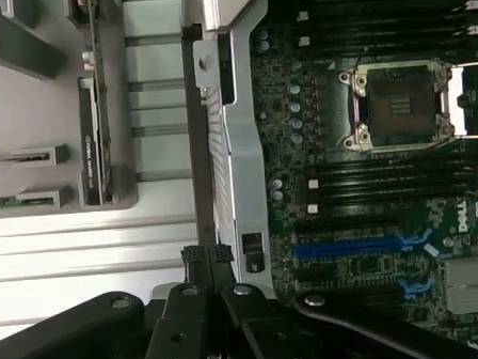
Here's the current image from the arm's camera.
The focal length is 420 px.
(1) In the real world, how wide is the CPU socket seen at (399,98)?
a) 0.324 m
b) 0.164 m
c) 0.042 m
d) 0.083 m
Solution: d
